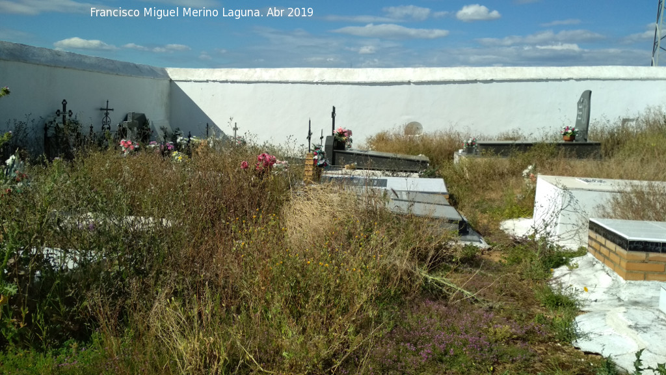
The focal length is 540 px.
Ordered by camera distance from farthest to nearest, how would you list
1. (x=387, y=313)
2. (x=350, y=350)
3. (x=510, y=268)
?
(x=510, y=268) → (x=387, y=313) → (x=350, y=350)

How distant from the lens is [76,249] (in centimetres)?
371

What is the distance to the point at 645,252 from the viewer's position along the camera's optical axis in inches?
170

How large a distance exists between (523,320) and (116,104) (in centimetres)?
1259

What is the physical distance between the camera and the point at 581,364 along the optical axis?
11.6ft

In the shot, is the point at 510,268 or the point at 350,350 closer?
the point at 350,350

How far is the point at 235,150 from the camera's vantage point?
7664 millimetres

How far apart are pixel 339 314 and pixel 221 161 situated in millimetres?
3881

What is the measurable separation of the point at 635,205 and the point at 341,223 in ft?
11.1

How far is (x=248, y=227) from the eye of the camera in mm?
5113

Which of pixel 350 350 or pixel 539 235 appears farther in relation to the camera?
pixel 539 235

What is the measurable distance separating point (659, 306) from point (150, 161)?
239 inches

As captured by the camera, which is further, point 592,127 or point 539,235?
point 592,127

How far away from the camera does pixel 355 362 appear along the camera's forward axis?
3428 mm

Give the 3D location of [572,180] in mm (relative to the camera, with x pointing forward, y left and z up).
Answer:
(7297, -3233, 101)

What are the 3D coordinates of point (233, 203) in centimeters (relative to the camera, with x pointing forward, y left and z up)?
(553, 101, -16)

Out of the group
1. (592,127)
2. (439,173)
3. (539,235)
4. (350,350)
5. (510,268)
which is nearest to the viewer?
(350,350)

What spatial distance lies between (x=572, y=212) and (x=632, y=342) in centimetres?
314

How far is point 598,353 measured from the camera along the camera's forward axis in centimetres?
369

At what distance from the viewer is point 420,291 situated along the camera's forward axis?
461 centimetres

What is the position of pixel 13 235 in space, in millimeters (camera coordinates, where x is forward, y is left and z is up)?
(3492, 2060, -309)

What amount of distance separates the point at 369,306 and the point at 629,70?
48.4 ft

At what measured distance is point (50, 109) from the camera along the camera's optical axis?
459 inches
